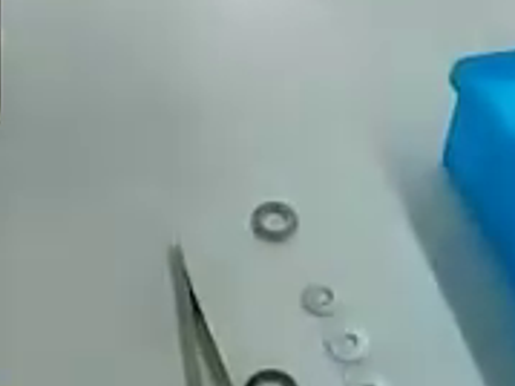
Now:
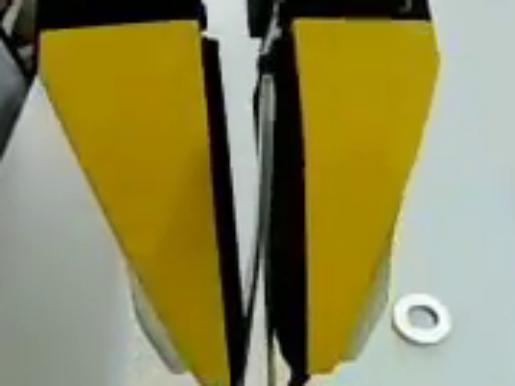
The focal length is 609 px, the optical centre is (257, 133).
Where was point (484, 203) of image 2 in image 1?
[332, 114]
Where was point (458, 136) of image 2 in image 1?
[311, 57]
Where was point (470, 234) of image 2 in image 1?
[318, 143]
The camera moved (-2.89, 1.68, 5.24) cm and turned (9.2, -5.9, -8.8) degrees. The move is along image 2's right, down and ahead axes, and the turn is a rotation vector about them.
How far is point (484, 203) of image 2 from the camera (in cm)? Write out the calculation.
Same point in image 1: (332, 114)
Lens distortion: too large to triangulate
Depth: about 23.5 cm
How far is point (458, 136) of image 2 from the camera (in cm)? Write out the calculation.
Same point in image 1: (311, 57)
Lens distortion: too large to triangulate
Depth: about 27.1 cm
